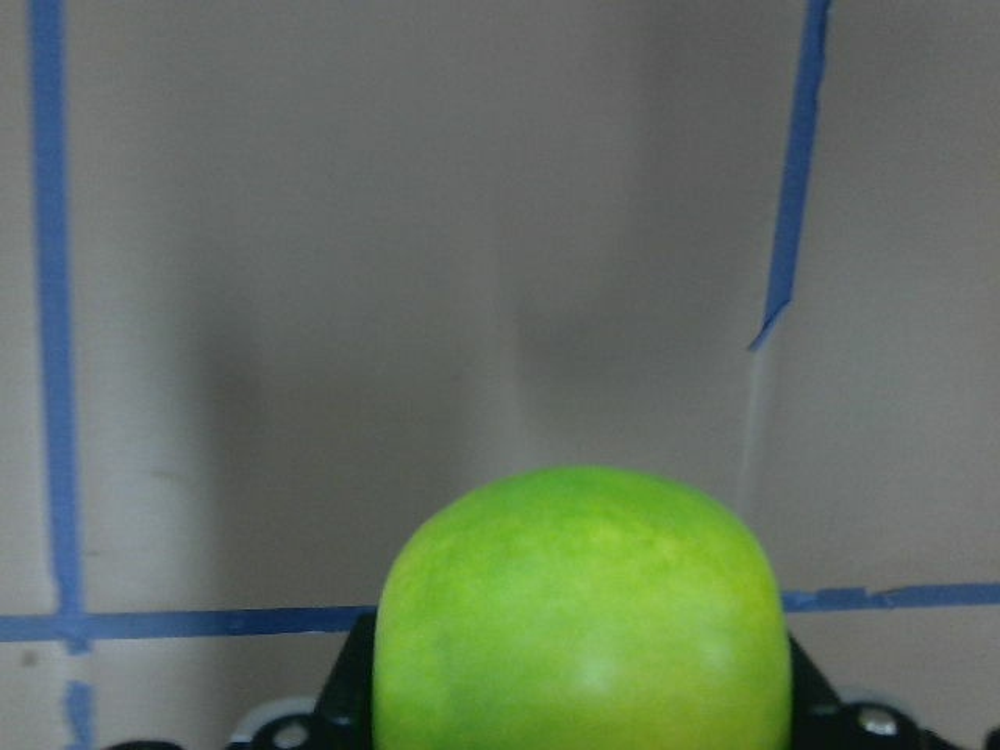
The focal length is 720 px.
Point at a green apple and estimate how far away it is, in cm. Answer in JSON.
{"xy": [578, 608], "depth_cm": 13.0}
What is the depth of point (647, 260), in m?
0.250
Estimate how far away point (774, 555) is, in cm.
28.1
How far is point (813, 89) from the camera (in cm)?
24.9
